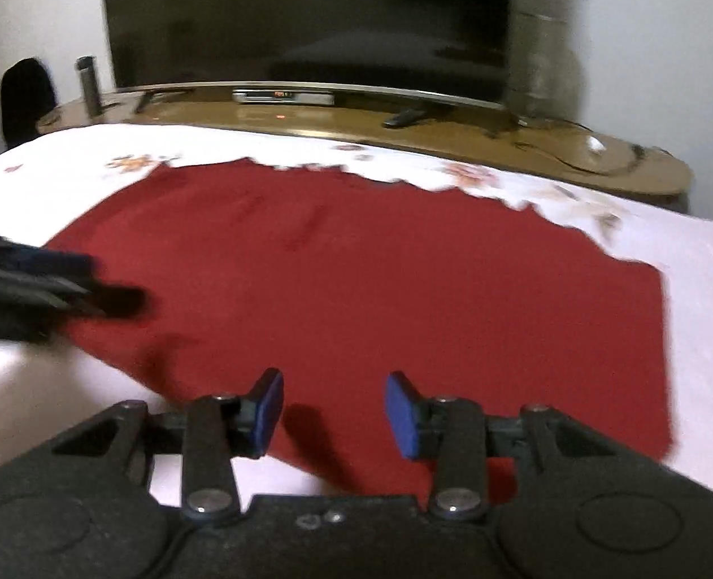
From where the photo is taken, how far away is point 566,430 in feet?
0.27

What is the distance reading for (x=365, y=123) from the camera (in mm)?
849

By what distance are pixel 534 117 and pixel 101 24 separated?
1.71 metres

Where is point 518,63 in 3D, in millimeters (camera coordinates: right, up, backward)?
(385, 523, -829)

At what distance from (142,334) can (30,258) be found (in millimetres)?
85

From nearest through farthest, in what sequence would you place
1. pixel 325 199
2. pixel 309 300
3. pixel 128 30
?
pixel 309 300, pixel 325 199, pixel 128 30

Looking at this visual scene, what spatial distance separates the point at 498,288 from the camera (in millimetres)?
260

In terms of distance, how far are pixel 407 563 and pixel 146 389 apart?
0.19m

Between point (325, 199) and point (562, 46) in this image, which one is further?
point (562, 46)

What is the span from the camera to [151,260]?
0.921ft

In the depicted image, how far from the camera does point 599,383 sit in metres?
0.20

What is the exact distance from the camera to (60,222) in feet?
1.12

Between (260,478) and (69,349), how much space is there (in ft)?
0.49

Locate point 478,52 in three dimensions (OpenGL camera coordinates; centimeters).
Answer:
(25.7, 48.7, -74.4)

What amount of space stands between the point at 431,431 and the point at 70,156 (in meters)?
0.63

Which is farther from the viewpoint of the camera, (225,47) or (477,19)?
(225,47)

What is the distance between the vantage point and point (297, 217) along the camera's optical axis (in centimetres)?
32.0

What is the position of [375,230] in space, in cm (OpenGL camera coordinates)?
(1.5, 4.4, -31.3)

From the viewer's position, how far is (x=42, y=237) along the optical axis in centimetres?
32.0

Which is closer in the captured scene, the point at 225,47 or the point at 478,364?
the point at 478,364

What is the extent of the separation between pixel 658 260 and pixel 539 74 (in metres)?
0.72

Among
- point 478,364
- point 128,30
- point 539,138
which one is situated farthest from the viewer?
point 128,30

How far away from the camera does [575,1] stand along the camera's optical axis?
30.47 inches
